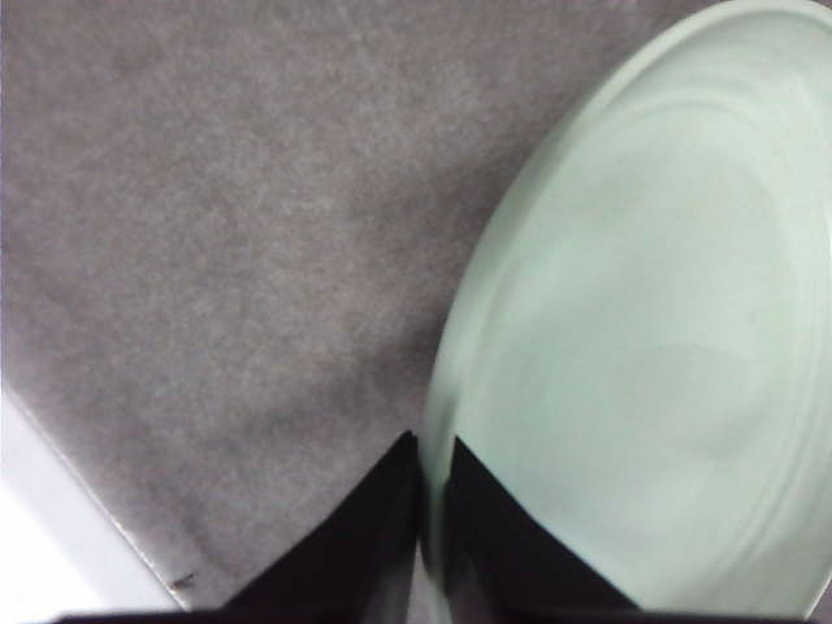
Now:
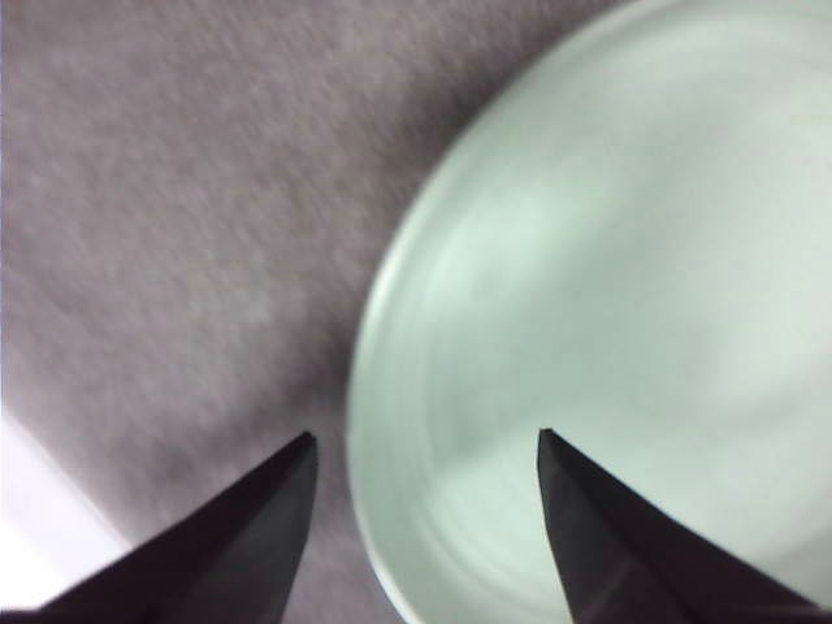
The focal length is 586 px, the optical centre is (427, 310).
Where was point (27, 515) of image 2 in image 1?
[14, 465]
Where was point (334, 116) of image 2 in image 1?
[260, 158]
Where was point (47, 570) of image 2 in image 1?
[27, 512]
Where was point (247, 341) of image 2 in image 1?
[193, 326]
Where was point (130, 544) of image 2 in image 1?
[96, 491]
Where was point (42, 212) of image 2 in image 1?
[39, 226]
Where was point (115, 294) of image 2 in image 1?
[91, 288]
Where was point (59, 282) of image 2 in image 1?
[49, 278]
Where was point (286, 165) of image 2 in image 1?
[224, 193]
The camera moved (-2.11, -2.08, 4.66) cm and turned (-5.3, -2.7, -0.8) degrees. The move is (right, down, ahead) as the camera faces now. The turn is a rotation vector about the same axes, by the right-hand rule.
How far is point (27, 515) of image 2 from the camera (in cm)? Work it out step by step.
In image 1: (14, 465)
Lens distortion: small
With the camera's turn undone = (14, 465) rotated by (5.3, 2.7, 0.8) degrees = (60, 399)
Parallax in y = 399 − 515 = -116 px
Pixels from centre = 399 − 310 = 89 px
Depth = (focal length × move down − pixels from centre × move ahead) / parallax = (586 × (-2.08) − 89 × 4.66) / (-116) = (-1218.88 − 414.74) / (-116) = -1633.62 / (-116) = 14.1 cm
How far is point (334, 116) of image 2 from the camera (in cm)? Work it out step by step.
In image 1: (260, 158)
Lens distortion: small
With the camera's turn undone = (260, 158) rotated by (5.3, 2.7, 0.8) degrees = (288, 99)
Parallax in x = 288 − 334 = -46 px
Pixels from centre = 288 − 427 = -139 px
Depth = (focal length × move right − pixels from centre × move ahead) / parallax = (586 × (-2.11) − (-139) × 4.66) / (-46) = (-1236.46 − (-647.74)) / (-46) = -588.72 / (-46) = 12.8 cm
